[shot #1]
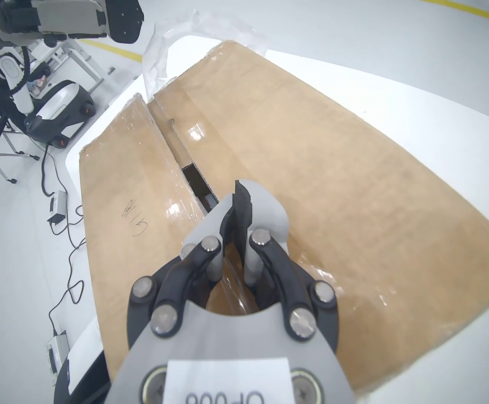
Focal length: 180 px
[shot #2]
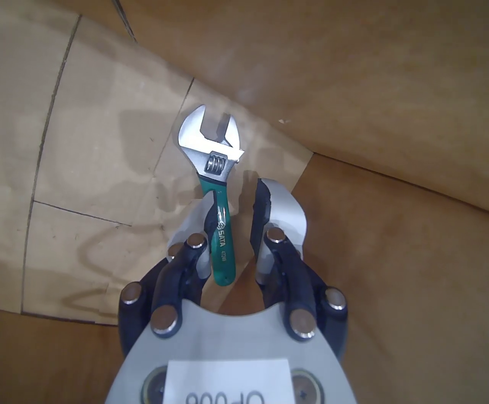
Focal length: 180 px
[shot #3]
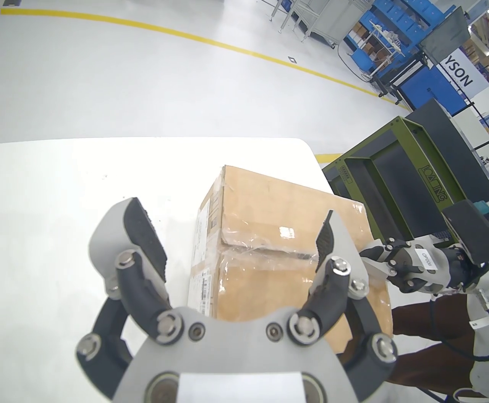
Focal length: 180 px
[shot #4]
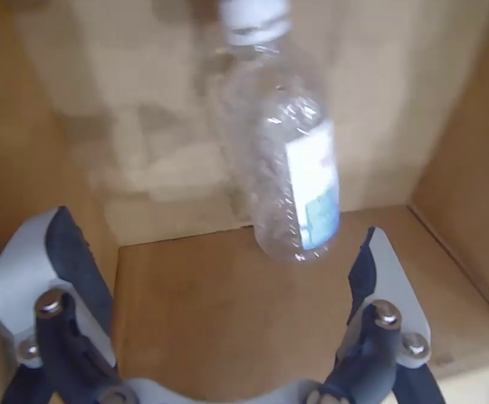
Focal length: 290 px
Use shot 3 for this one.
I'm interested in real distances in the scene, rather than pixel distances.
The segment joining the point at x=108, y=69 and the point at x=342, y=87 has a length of 322 cm.
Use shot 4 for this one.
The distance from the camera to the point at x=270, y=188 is 17 cm.
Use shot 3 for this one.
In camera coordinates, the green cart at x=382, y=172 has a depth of 115 cm.
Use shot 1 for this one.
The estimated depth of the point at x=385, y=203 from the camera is 10 cm.
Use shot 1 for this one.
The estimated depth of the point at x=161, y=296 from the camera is 6 cm.
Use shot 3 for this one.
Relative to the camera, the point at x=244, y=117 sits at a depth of 156 cm.
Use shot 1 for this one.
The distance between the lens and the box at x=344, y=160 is 11 cm.
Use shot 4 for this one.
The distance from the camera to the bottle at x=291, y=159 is 16 cm.
